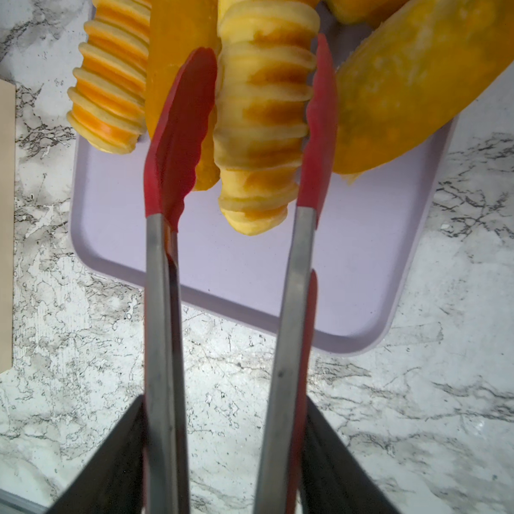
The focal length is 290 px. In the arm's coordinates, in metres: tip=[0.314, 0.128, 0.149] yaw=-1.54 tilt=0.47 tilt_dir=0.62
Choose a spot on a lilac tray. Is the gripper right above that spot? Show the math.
Lilac tray: at (246, 275)
Spot straight below the gripper: (226, 413)
Gap right in the picture ≈ -0.022 m, after correcting for the viewing angle (in raw pixels, the point is right of the landing spot)
Gap up in the picture ≈ 0.022 m
Picture right, in the arm's axes = (cos(yaw), sin(yaw)) = (cos(-1.54), sin(-1.54)) = (0.031, -1.000)
Picture up, in the arm's axes = (-sin(yaw), cos(yaw)) = (1.000, 0.031)
Move = gap right · picture right + gap up · picture up = -0.022 · (0.031, -1.000) + 0.022 · (1.000, 0.031) = (0.021, 0.023) m
New position = tip + move = (0.314, 0.128) + (0.021, 0.023) = (0.335, 0.151) m
Length of the move = √(0.021² + 0.023²) = 0.031 m
Lined up (within 0.02 m)? 0.031 ≥ 0.02, so no
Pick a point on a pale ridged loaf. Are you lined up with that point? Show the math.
Pale ridged loaf: at (263, 112)
Spot straight below the gripper: (226, 413)
Gap right in the picture ≈ 0.000 m
Gap up in the picture ≈ 0.112 m
Picture right, in the arm's axes = (cos(yaw), sin(yaw)) = (cos(-1.54), sin(-1.54)) = (0.031, -1.000)
Picture up, in the arm's axes = (-sin(yaw), cos(yaw)) = (1.000, 0.031)
Move = gap right · picture right + gap up · picture up = 0.000 · (0.031, -1.000) + 0.112 · (1.000, 0.031) = (0.112, 0.003) m
New position = tip + move = (0.314, 0.128) + (0.112, 0.003) = (0.426, 0.131) m
Length of the move = √(0.112² + 0.003²) = 0.112 m
Lined up (within 0.02 m)? 0.112 ≥ 0.02, so no
